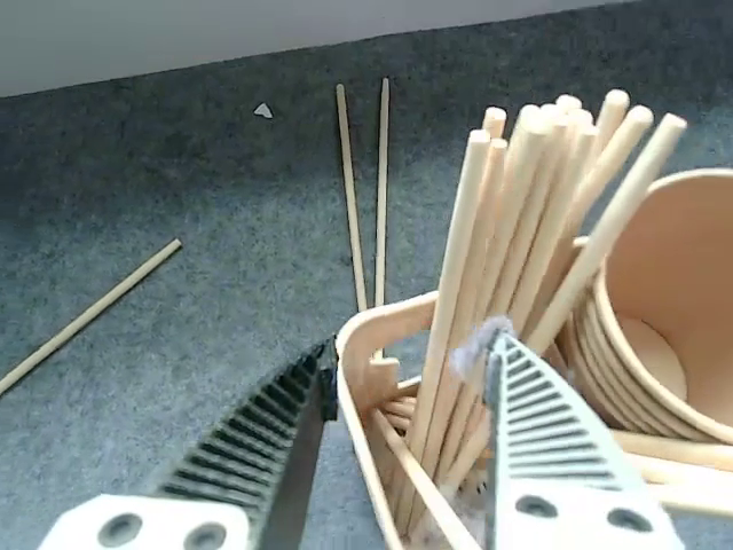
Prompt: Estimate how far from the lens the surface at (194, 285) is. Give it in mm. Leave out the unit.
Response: 264

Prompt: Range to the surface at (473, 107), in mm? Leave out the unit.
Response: 286

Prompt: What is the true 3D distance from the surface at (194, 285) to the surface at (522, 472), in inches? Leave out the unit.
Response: 8.4

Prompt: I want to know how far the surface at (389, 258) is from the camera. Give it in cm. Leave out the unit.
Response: 27.1

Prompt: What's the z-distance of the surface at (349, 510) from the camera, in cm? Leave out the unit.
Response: 25.1

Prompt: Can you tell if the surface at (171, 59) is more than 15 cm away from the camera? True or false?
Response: true

